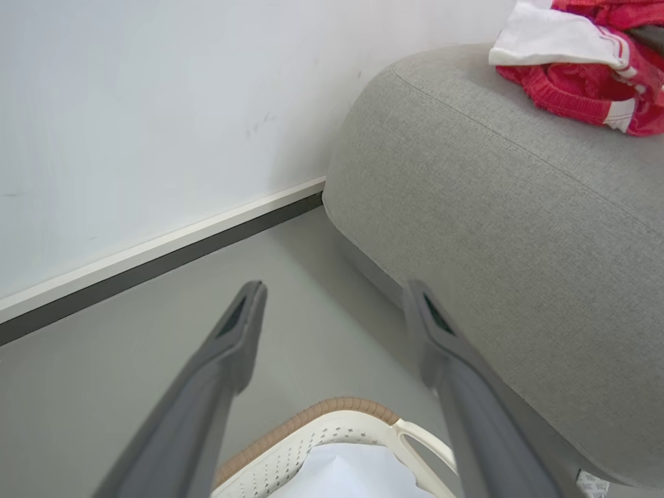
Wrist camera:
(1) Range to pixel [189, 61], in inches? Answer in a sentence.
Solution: The distance between the lens and pixel [189, 61] is 14.6 in.
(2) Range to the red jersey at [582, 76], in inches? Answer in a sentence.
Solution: The distance between the lens and the red jersey at [582, 76] is 12.3 in.
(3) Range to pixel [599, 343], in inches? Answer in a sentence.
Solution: The distance between the lens and pixel [599, 343] is 11.8 in.
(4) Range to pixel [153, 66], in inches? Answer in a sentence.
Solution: The distance between the lens and pixel [153, 66] is 13.7 in.
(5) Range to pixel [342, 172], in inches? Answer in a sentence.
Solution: The distance between the lens and pixel [342, 172] is 18.5 in.
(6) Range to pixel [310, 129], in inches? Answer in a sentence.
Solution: The distance between the lens and pixel [310, 129] is 22.4 in.
